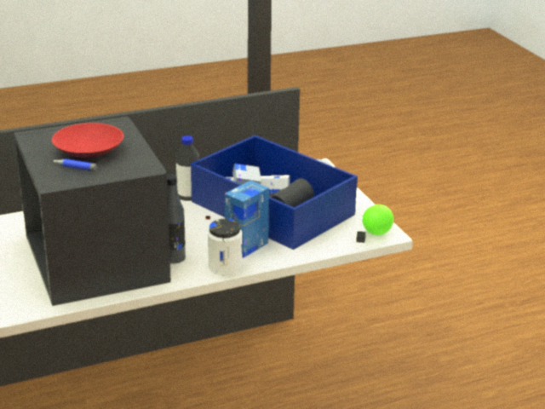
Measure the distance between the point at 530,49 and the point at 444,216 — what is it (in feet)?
7.273

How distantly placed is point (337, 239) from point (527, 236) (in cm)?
175.7

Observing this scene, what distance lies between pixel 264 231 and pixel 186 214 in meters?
0.276

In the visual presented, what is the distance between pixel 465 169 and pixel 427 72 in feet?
4.050

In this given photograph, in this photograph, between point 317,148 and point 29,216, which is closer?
point 29,216

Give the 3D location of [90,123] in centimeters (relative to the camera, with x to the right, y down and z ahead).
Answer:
(-44.9, -20.1, 254.1)

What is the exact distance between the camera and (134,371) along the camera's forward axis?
341.5cm

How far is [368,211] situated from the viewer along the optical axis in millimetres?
2709

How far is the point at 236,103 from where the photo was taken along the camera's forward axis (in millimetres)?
3204

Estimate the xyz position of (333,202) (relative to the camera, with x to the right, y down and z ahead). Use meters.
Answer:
(0.162, -0.006, 2.728)

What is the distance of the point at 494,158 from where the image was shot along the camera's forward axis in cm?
488.2

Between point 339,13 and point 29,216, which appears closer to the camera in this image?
point 29,216

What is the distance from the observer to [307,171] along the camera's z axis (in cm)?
289.2

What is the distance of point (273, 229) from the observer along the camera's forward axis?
2687 mm

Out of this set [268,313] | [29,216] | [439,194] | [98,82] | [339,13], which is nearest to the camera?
[29,216]

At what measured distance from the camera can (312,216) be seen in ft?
8.784

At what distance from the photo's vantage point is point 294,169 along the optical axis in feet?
9.599
